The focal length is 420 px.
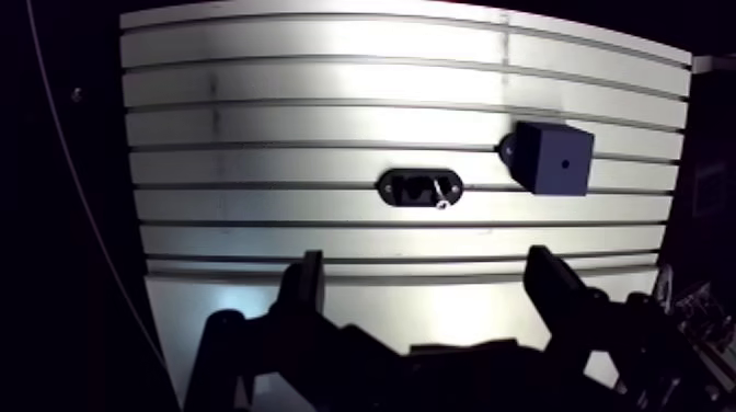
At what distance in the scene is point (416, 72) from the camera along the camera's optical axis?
0.461 meters

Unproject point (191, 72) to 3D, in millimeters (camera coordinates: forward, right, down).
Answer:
(450, -189, -162)

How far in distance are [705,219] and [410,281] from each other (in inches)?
82.21

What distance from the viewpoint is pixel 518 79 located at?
465mm

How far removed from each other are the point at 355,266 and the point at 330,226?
0.064 meters

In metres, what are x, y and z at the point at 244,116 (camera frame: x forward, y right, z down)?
(0.472, -0.125, -0.109)

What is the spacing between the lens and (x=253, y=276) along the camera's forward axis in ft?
1.767

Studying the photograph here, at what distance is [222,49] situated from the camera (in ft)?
1.456

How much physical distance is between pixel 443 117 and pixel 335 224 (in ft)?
0.607

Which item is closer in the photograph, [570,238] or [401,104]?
[401,104]

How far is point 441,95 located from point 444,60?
43 mm

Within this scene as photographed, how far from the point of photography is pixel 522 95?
0.473 m

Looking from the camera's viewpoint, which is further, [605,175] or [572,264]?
[572,264]

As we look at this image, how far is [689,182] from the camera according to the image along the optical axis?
5.098 ft

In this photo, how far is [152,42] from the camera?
43.4 cm

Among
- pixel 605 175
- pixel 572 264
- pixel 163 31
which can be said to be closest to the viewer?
pixel 163 31

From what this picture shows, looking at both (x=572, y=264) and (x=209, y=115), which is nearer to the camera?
(x=209, y=115)

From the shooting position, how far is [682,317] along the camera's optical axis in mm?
1627

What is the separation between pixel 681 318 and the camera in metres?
1.629

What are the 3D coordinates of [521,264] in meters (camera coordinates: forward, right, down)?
(0.553, 0.238, 0.076)

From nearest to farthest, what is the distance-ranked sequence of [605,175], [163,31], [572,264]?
1. [163,31]
2. [605,175]
3. [572,264]

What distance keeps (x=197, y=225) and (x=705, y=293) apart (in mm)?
2415

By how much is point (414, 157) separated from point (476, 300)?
0.223 meters
